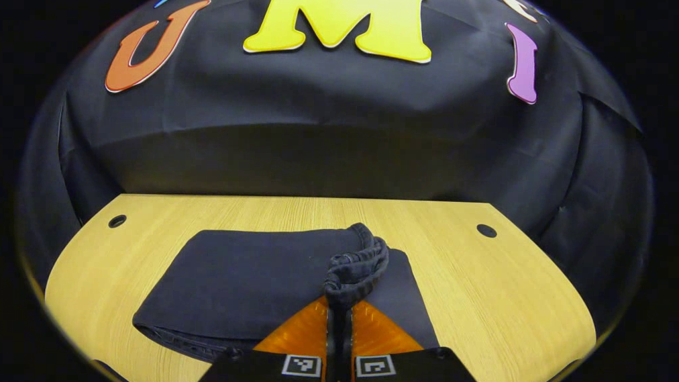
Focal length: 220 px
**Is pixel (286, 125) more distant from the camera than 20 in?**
nope

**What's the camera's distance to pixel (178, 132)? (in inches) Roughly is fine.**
13 in

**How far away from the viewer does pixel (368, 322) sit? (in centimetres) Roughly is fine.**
10 cm

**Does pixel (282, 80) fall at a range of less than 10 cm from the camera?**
nope

